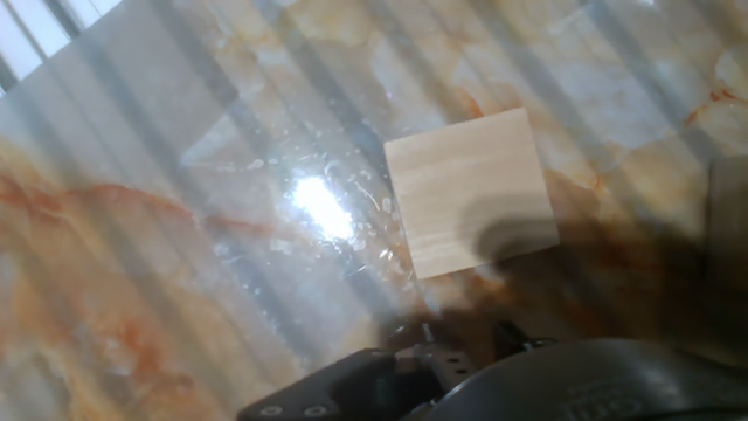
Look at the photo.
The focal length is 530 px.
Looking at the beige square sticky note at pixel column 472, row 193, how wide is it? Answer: 5.9 cm, roughly.
